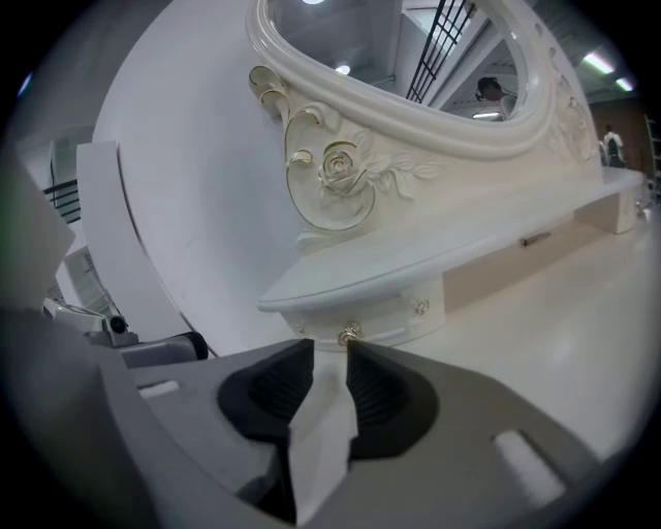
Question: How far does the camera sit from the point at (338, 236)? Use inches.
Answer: Around 9 inches.

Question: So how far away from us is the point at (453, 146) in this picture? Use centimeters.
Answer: Maybe 14 centimeters.

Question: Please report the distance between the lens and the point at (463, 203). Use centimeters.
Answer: The point at (463, 203) sits about 17 centimeters away.

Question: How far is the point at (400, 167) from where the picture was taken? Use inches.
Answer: Around 7 inches.

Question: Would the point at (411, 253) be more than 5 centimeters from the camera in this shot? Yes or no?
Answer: yes

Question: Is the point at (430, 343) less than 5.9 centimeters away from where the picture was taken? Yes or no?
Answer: no

